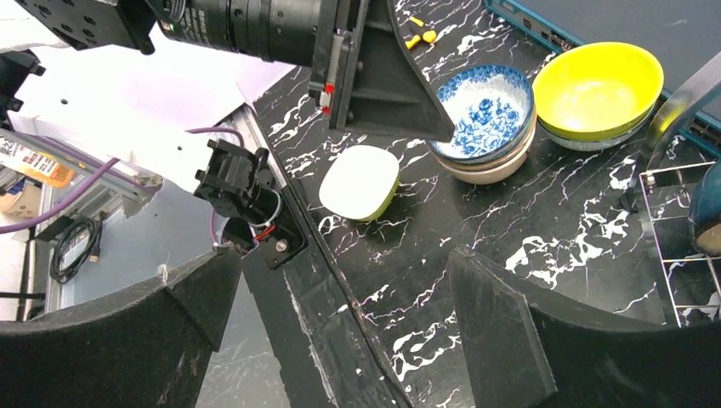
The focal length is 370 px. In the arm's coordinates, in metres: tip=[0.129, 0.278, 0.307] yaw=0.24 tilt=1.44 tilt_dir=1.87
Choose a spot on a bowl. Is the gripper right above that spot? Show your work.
Bowl: at (599, 84)
Going straight down, the gripper lands at: (477, 359)
Offset right in the picture ≈ 0.189 m
Offset up in the picture ≈ 0.259 m
Picture right, in the arm's axes = (cos(yaw), sin(yaw)) = (cos(0.24), sin(0.24)) = (0.971, 0.238)
Picture up, in the arm's axes = (-sin(yaw), cos(yaw)) = (-0.238, 0.971)
Move = offset right * picture right + offset up * picture up = 0.189 * (0.971, 0.238) + 0.259 * (-0.238, 0.971) = (0.122, 0.296) m
Goal = tip + move = (0.129, 0.278) + (0.122, 0.296) = (0.251, 0.574) m
Distance to move = sqrt(0.122^2 + 0.296^2) = 0.320 m
Lined up (within 0.02 m)? 0.320 >= 0.02, so no
